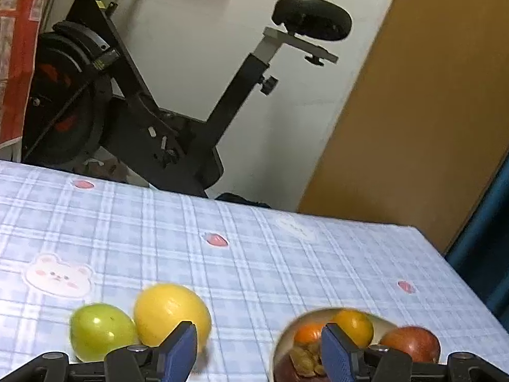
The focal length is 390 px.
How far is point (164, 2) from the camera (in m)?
1.164
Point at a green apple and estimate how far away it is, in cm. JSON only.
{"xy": [98, 327], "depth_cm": 23.7}
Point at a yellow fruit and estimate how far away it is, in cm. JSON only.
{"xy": [161, 306], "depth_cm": 26.3}
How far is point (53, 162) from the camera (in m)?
1.190
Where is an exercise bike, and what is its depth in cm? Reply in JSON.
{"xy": [76, 115], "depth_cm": 109.7}
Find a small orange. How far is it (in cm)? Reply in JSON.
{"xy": [359, 322], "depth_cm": 33.3}
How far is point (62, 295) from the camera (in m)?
0.294
